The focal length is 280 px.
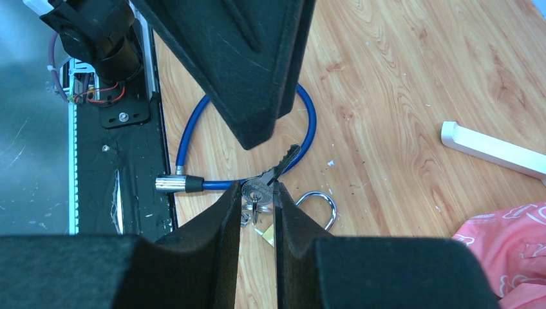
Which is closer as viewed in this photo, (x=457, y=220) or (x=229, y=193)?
(x=229, y=193)

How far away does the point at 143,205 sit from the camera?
1.214ft

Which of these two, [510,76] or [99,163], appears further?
[510,76]

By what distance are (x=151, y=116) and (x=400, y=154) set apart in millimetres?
376

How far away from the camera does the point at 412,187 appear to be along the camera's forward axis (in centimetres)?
39.3

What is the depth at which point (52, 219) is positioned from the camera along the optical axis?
357 mm

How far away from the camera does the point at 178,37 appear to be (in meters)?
0.089

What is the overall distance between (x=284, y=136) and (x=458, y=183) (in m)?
0.261

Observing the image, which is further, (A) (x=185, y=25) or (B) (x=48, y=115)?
(B) (x=48, y=115)

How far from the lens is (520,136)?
1.398 ft

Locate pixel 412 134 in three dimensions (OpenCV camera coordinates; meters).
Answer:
(0.217, -0.027, 0.421)

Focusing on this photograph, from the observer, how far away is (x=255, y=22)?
0.088m

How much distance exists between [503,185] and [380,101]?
212 mm

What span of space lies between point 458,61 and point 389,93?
0.148 meters

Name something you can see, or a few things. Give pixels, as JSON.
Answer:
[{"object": "silver key", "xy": [275, 174]}]

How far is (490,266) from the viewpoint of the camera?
307 mm

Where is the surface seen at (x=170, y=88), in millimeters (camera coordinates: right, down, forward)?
(-158, -101, 433)

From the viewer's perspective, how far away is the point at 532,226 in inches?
11.36
